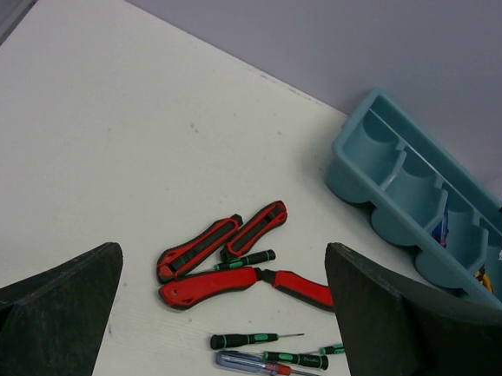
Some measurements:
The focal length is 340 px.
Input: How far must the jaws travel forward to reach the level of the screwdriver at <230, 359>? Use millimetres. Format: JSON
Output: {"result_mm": 40}
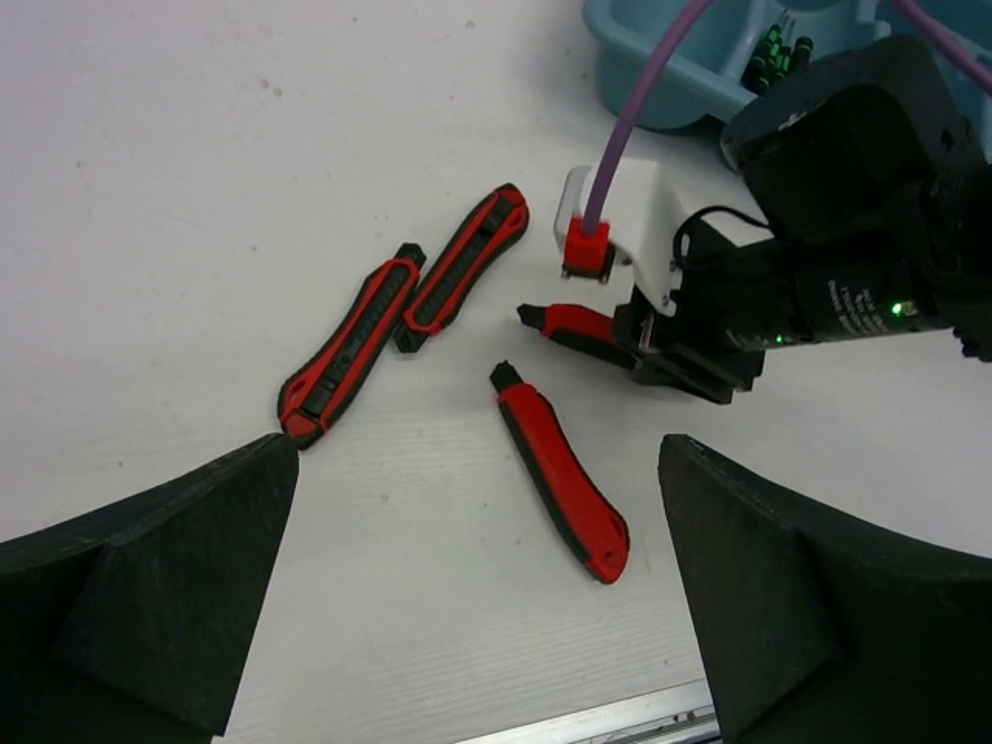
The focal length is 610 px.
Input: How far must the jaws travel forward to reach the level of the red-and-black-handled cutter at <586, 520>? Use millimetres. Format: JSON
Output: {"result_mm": 93}
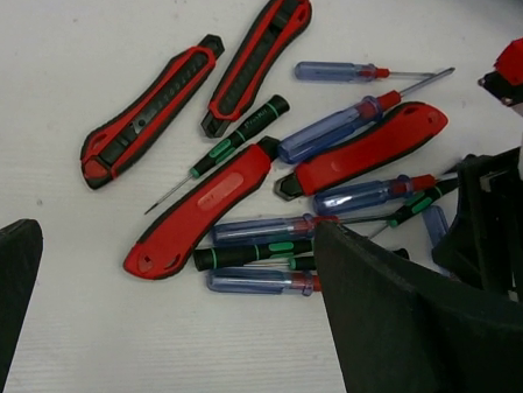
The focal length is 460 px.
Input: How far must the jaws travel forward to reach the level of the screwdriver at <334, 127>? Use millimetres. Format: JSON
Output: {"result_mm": 187}
